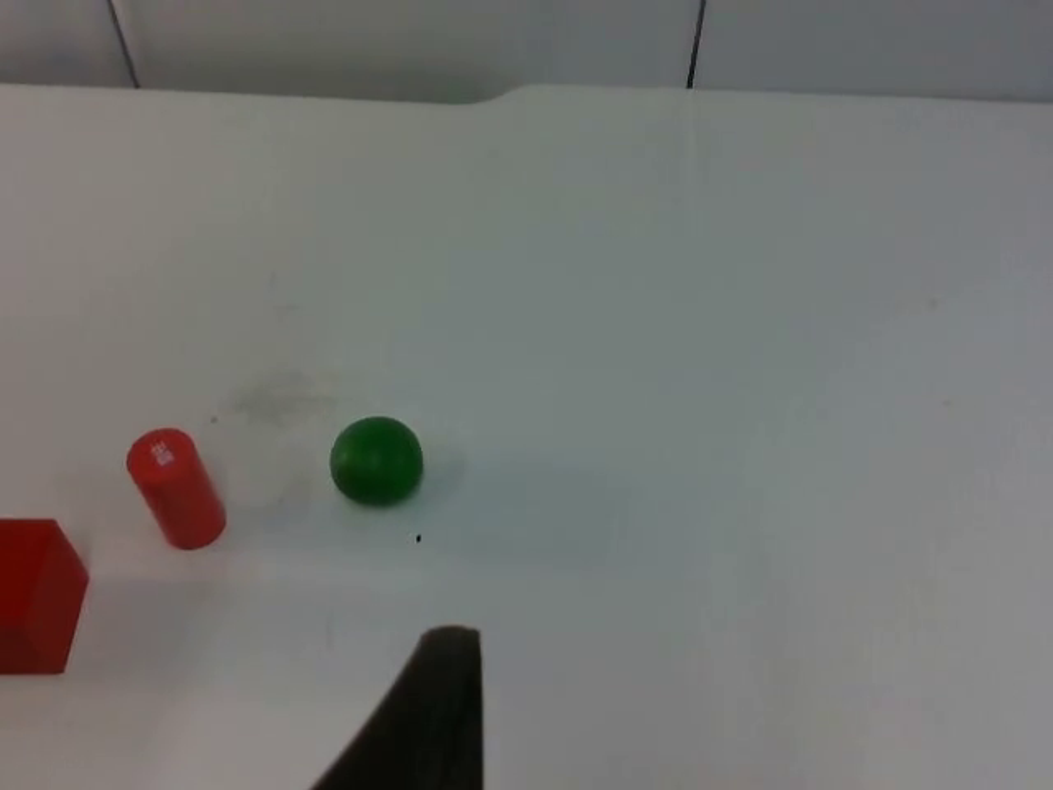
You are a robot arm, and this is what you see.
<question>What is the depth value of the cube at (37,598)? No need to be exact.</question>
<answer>41cm or so.</answer>
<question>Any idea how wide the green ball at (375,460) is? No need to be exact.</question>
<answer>About 4cm, judging by the image.</answer>
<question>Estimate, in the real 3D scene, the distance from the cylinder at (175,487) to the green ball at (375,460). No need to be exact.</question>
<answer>Just about 9cm.</answer>
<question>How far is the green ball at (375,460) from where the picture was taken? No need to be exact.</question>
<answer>I'd estimate 47cm.</answer>
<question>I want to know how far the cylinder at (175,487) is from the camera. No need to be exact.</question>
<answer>Estimated at 43cm.</answer>
